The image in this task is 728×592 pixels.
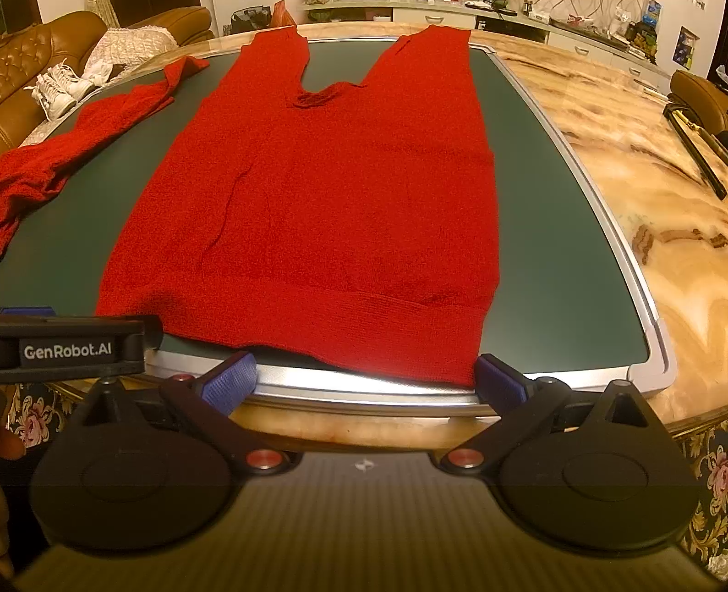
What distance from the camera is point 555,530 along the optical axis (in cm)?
3.8

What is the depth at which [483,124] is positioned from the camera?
28.9 cm

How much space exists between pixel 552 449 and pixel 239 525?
60 mm

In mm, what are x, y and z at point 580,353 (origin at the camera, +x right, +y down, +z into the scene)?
(128, 35, 169)

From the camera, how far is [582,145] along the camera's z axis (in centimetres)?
30.3

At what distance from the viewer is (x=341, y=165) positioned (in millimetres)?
253

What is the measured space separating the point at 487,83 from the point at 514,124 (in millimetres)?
117

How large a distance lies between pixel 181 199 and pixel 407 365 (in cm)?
22.1

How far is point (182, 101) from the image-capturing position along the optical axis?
377 mm

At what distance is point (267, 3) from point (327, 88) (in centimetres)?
213.0

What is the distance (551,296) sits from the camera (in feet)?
0.626

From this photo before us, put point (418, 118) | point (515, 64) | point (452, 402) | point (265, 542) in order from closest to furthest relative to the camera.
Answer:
point (265, 542)
point (452, 402)
point (418, 118)
point (515, 64)

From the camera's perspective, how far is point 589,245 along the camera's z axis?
21.4 cm

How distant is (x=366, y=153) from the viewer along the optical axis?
0.261m

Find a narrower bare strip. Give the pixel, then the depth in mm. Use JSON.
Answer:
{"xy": [560, 228], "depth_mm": 222}

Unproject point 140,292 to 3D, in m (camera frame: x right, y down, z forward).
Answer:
(-0.142, -0.001, 0.182)

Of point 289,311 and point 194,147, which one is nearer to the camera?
point 289,311

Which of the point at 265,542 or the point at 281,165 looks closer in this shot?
the point at 265,542
